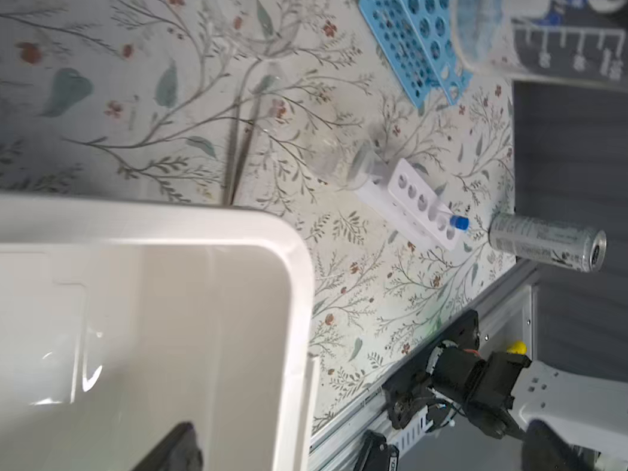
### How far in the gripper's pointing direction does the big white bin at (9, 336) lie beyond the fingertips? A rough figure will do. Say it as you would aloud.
thirteen centimetres

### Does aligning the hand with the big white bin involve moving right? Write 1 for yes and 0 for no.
0

